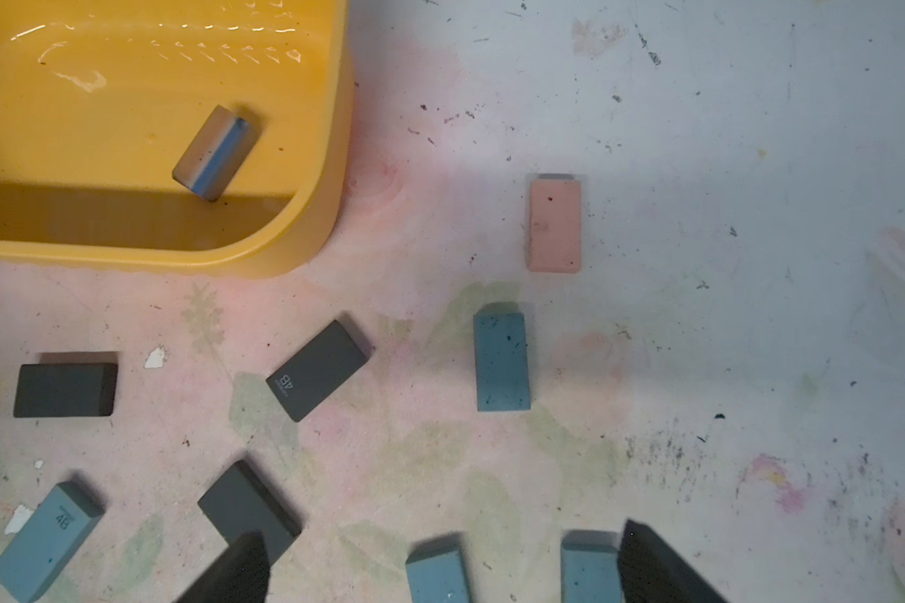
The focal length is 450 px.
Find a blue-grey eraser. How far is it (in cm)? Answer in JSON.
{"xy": [59, 527], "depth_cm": 21.0}
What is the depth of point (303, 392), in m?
0.217
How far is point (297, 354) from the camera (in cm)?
22.1
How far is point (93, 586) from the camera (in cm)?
21.3
